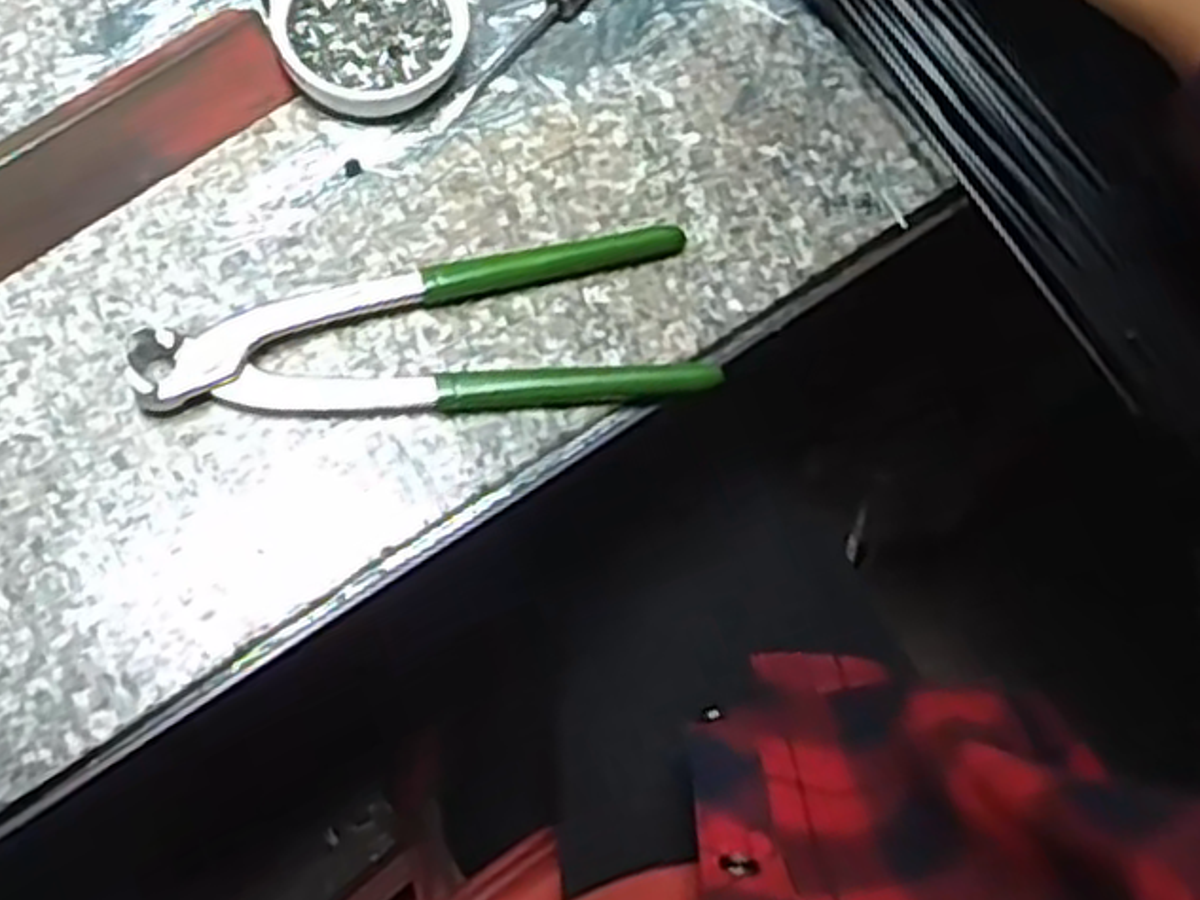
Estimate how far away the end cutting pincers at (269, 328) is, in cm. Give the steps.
Opposite edges: (130, 347), (686, 247)
Real size ≈ 19.6 cm
Size in the image = √((686 − 130)² + (347 − 247)²) = 565 px
Focal length ≈ 1230 px
Distance from the camera = focal length × real size ÷ size in the image = 1230 × 19.6 ÷ 565 = 42.7 cm
